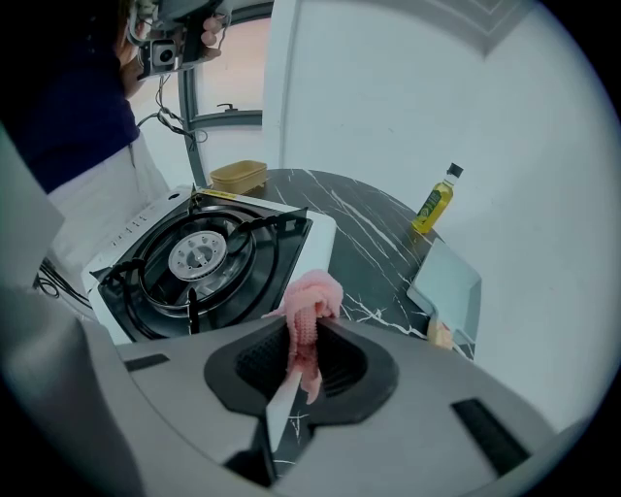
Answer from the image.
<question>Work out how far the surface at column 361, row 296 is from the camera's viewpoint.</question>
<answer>~8.8 inches</answer>
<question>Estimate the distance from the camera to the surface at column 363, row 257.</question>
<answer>~11.0 inches</answer>
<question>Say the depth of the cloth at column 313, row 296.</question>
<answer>~3.8 inches</answer>
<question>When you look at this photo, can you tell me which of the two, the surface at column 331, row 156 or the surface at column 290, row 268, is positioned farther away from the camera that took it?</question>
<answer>the surface at column 331, row 156</answer>
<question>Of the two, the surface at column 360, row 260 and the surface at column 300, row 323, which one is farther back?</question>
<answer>the surface at column 360, row 260</answer>
